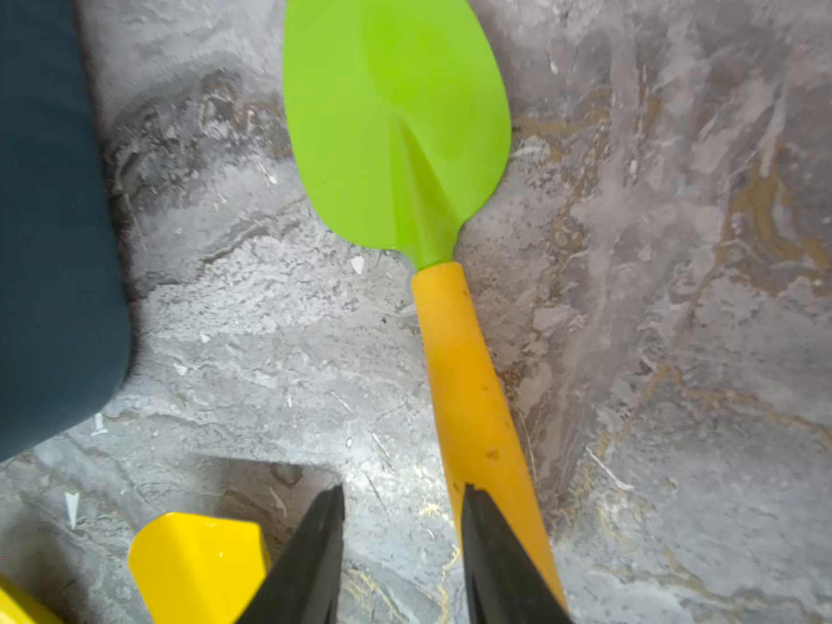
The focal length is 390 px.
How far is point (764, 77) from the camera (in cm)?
10.6
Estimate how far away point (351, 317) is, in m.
0.148
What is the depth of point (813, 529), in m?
0.111
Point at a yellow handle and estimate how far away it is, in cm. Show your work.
Location: (480, 447)
Endpoints: (441, 453), (516, 431)
Size in the image = sqrt((516 - 441)^2 + (453 - 431)^2) = 78 px
Physical size: about 2.3 cm
Distance = focal length * physical size / size in the image = 390 * 2.3 / 78 = 11.5 cm
